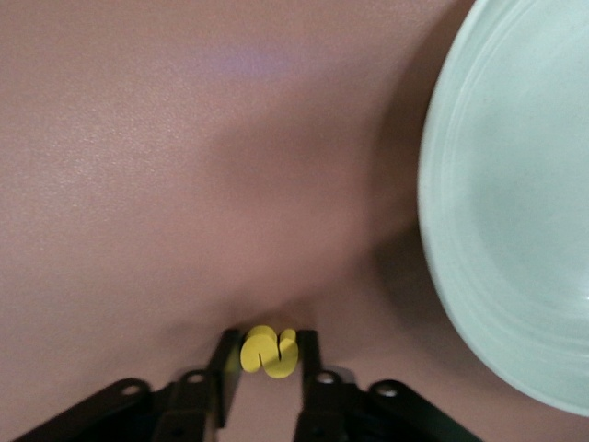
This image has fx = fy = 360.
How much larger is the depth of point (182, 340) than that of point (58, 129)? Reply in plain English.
I'd say 0.8 in.
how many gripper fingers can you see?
two
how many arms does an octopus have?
eight
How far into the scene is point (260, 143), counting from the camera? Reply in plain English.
I'd say 5.4 in.
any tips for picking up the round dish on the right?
grip the rim gently and keep it level
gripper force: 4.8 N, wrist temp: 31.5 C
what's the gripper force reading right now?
The gripper force is reading 4.8 N.
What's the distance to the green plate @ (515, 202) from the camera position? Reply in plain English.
It's about 5.7 in away.
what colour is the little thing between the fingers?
yellow
